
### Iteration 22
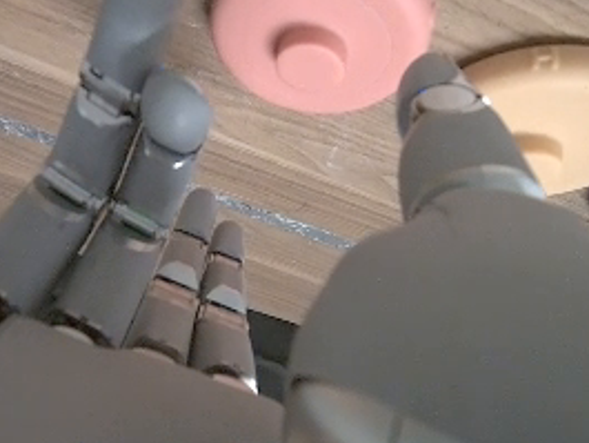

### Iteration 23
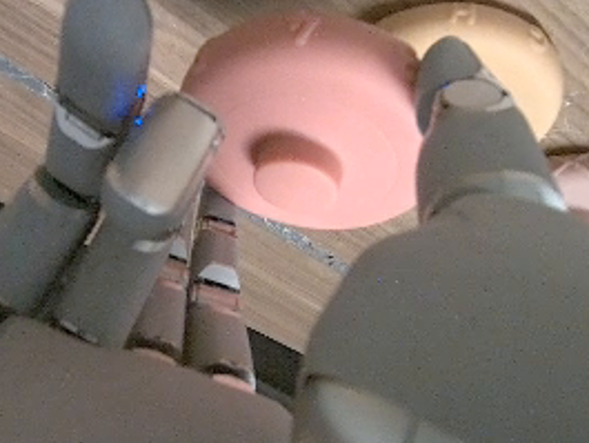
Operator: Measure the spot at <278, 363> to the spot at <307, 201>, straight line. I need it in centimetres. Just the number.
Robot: 56.9
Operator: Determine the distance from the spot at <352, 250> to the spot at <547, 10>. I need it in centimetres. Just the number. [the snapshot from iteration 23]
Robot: 22.0
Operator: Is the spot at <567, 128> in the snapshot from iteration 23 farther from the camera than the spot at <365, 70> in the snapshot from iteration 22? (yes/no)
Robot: Yes.
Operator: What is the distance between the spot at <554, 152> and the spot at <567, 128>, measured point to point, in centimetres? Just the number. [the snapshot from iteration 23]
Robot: 1.7
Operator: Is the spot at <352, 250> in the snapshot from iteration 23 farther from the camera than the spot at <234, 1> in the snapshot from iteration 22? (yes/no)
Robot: Yes.
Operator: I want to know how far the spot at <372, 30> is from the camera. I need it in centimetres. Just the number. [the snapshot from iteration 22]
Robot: 18.4
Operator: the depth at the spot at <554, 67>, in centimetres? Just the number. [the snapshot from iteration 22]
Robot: 20.3
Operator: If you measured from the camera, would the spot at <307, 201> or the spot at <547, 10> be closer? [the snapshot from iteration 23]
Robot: spot at <307, 201>
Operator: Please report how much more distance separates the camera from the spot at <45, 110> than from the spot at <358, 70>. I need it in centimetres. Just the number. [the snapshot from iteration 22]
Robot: 8.3
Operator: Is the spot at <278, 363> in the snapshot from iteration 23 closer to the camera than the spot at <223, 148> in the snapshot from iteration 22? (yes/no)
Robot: No.
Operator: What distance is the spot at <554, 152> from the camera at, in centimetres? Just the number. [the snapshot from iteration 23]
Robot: 26.2
